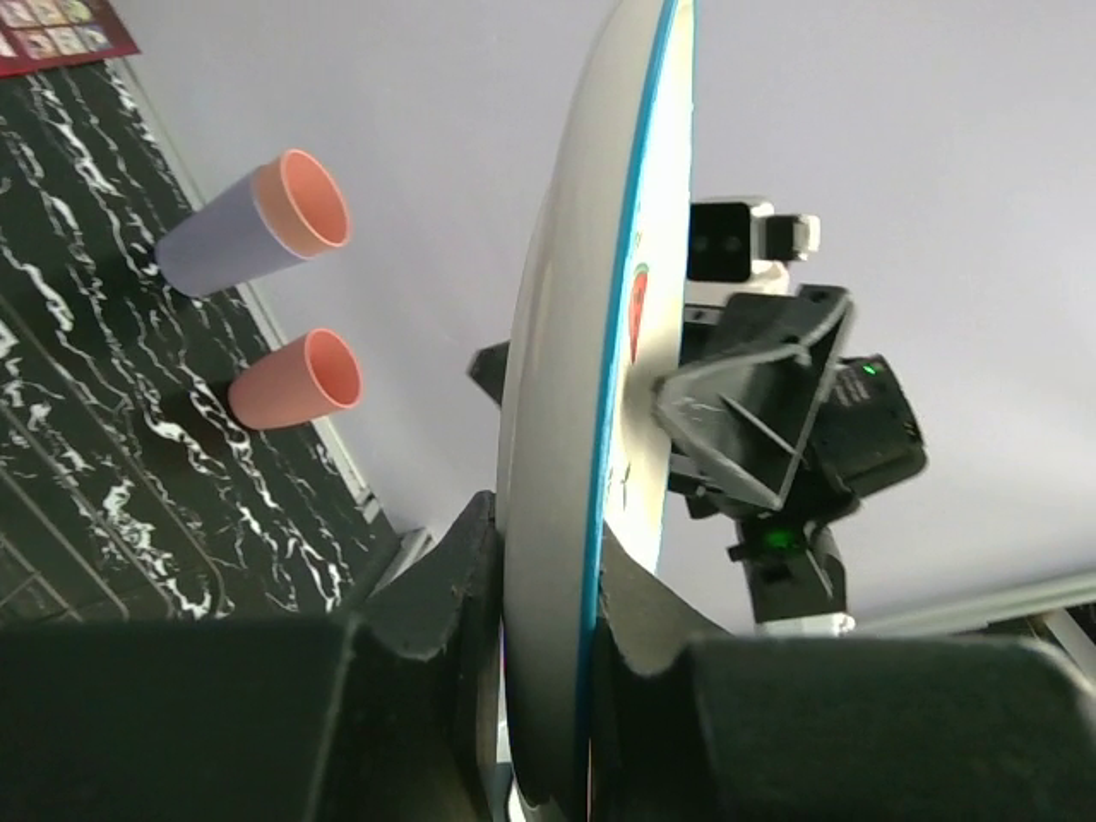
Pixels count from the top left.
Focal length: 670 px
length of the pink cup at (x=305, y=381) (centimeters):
12.4
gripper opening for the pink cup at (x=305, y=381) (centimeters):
7.2
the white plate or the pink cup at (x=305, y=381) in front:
white plate
